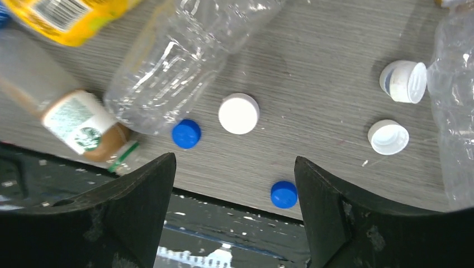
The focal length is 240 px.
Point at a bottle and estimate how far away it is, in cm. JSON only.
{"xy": [198, 30], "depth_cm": 17.4}
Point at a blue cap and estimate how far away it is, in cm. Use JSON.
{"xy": [186, 130], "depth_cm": 25.2}
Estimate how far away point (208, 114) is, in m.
0.253
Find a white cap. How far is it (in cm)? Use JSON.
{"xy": [389, 137], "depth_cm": 21.8}
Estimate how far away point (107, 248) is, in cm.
7.5
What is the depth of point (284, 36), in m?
0.209
